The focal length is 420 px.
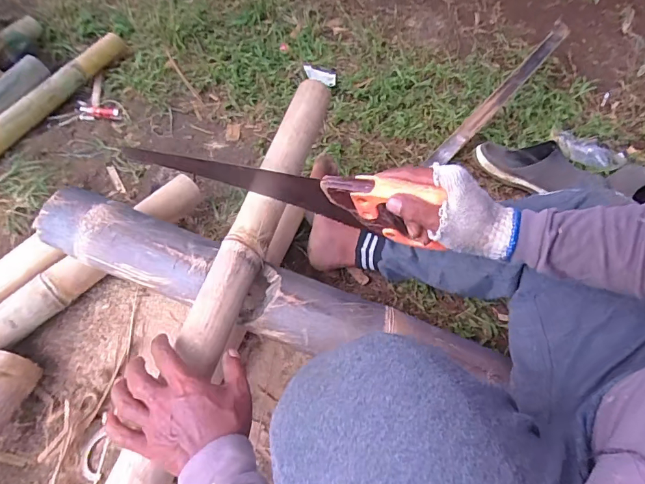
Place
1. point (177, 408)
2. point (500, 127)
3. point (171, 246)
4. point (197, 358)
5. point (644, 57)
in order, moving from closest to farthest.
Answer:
point (177, 408) < point (197, 358) < point (171, 246) < point (500, 127) < point (644, 57)

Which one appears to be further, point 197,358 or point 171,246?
point 171,246

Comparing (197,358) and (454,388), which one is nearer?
(454,388)

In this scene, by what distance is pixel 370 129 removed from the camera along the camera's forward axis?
3.091 feet

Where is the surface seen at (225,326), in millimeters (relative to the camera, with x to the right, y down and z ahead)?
(-114, 100, 492)

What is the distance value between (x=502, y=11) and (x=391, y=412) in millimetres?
1399

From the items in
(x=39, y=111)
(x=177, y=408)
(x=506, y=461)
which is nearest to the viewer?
(x=506, y=461)

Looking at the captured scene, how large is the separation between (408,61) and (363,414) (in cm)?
108.8

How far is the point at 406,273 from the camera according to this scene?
637 millimetres

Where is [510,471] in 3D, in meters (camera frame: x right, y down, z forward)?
(0.088, 0.107, 0.194)

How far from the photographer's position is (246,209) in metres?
0.563

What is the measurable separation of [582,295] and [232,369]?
394 millimetres

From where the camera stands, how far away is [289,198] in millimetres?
547

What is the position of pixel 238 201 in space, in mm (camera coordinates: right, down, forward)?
(-157, -75, 778)

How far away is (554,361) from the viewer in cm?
43.3

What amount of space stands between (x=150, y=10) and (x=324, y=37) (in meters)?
0.488

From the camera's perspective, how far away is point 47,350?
2.179 ft

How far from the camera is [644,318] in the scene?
0.421 meters

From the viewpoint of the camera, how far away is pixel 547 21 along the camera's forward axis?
122.8 cm

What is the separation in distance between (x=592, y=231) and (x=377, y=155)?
21.25 inches

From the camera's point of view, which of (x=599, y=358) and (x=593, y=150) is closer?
(x=599, y=358)

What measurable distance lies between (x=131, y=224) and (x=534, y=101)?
1.008m

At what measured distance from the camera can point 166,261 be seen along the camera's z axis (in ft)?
1.807
